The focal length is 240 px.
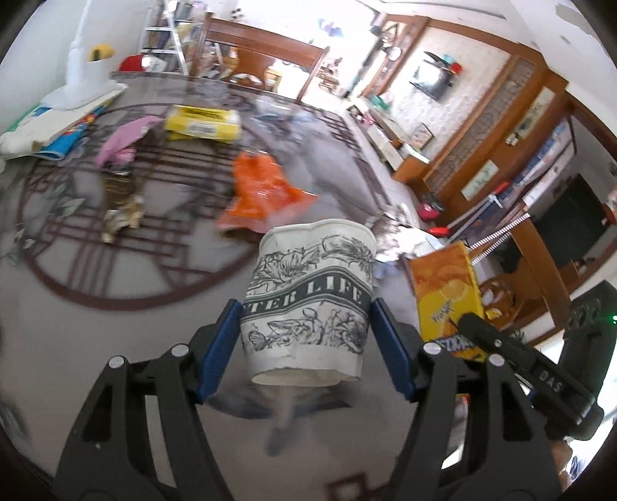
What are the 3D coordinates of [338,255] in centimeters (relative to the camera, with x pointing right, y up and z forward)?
(1.5, -0.6, 11.3)

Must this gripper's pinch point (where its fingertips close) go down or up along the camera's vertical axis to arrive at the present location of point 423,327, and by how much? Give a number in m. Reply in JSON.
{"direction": "down", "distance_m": 0.038}

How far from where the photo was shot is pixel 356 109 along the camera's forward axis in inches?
134.33

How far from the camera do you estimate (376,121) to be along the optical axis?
115.85 inches

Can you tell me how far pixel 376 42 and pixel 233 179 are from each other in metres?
5.237

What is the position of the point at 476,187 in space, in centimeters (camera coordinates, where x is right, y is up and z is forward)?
(169.0, 54.0, 188.2)

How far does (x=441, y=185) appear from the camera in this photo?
2252 mm

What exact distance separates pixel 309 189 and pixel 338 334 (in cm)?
30.3

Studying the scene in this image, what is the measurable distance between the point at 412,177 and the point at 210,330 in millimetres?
2892

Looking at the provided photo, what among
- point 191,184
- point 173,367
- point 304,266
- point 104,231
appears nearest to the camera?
point 173,367

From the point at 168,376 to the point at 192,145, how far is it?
1.176 feet

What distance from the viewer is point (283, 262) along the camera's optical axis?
122 mm

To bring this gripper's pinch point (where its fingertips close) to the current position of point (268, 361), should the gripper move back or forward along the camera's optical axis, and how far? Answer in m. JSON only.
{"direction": "back", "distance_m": 0.043}

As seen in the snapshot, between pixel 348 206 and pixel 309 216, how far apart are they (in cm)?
8.8

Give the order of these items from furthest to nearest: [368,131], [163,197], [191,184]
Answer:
[368,131] → [191,184] → [163,197]

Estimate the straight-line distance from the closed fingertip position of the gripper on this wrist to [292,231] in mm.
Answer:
42

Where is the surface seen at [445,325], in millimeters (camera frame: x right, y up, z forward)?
(113, -68, 161)

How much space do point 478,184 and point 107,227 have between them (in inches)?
102.48

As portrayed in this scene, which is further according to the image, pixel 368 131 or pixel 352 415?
pixel 368 131

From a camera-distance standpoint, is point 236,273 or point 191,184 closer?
point 236,273

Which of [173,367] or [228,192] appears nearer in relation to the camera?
[173,367]

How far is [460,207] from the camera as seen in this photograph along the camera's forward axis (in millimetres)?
2051

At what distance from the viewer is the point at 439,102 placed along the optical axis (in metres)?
2.325

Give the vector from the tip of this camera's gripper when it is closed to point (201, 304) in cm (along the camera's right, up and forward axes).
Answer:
(-9.5, -2.2, 6.5)

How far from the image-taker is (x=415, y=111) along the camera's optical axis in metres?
2.707

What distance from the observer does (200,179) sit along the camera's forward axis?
0.286 meters

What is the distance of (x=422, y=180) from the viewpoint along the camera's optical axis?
2502 millimetres
